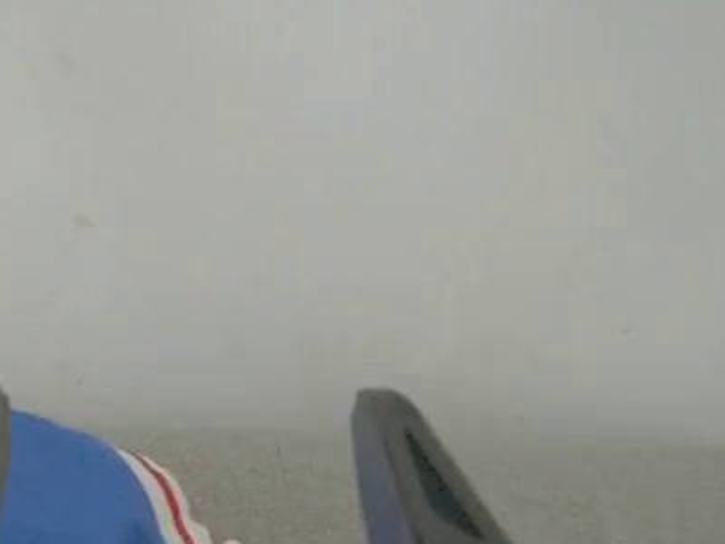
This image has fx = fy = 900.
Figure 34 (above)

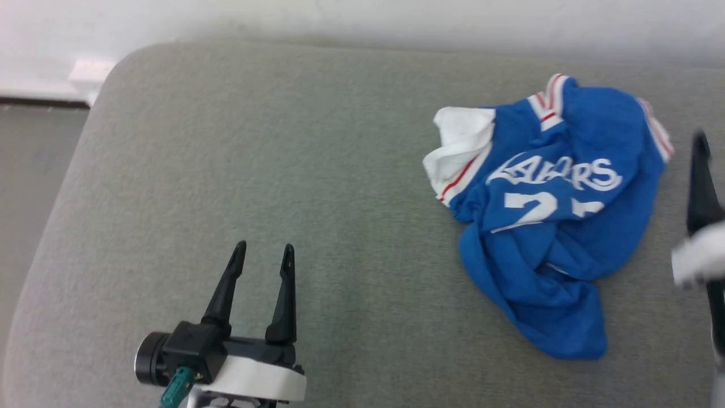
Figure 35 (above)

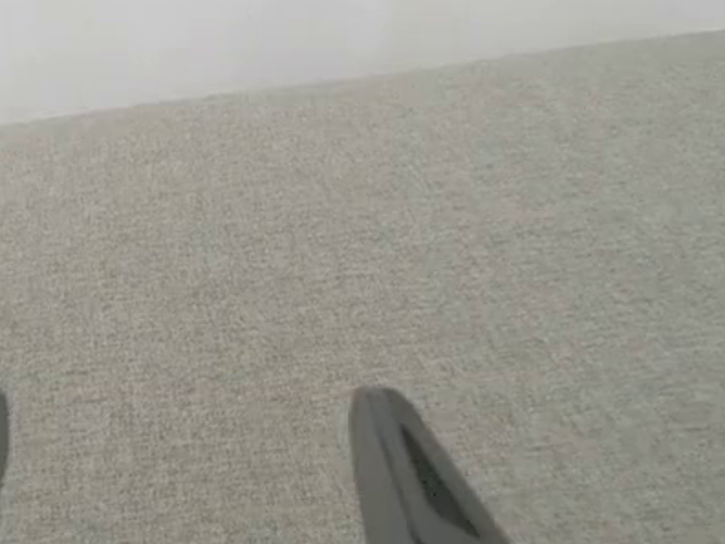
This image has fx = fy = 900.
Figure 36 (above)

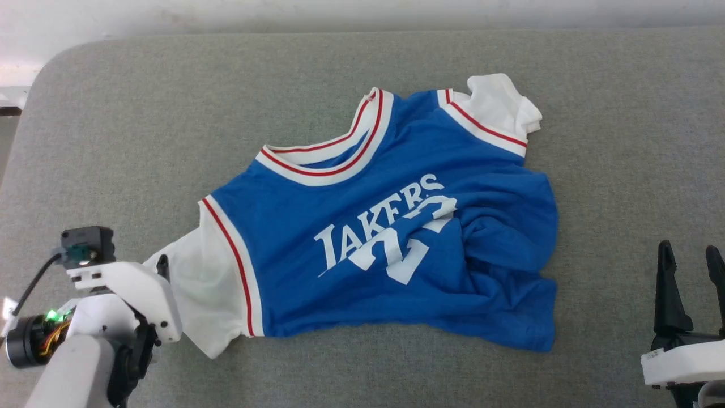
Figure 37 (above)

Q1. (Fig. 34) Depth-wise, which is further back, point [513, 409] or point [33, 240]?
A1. Point [513, 409]

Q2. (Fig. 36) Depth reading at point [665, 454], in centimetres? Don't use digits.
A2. Twenty-two centimetres

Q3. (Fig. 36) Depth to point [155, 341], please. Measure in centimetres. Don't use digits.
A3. Twenty-four centimetres

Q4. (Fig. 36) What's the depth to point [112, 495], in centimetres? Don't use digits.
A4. Twenty centimetres

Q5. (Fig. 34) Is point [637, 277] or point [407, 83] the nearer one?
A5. Point [407, 83]

